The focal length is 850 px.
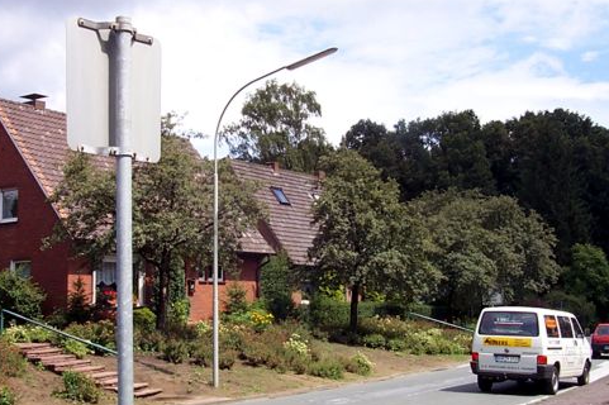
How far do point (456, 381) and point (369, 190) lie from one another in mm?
10405

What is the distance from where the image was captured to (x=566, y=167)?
76.7 meters

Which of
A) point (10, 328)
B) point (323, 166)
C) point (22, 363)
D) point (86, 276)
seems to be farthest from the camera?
point (323, 166)

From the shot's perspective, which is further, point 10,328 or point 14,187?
point 14,187

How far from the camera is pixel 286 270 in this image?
35.8 meters

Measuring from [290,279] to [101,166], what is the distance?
961cm

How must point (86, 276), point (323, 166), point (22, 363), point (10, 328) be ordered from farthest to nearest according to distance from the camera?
point (323, 166)
point (86, 276)
point (10, 328)
point (22, 363)

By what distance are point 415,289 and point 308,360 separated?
24.1 ft

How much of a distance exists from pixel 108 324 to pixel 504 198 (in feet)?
118

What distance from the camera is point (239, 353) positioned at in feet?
84.8

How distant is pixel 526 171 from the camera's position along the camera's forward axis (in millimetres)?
79257

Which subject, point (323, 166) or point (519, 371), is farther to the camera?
point (323, 166)

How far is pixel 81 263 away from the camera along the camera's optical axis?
81.8 feet

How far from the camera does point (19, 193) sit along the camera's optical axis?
3029 centimetres

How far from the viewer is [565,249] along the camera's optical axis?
74601 mm

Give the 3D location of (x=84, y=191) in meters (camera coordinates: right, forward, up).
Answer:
(-5.92, 22.76, 0.29)

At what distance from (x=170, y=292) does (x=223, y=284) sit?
444cm

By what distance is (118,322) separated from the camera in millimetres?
3785

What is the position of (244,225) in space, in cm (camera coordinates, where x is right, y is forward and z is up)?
(-171, 2455, -67)

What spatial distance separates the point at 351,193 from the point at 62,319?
41.9 ft

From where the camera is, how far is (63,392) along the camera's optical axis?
60.5 feet

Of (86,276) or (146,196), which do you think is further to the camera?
(86,276)

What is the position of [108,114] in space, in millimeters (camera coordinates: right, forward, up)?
(-914, 3948, 410)
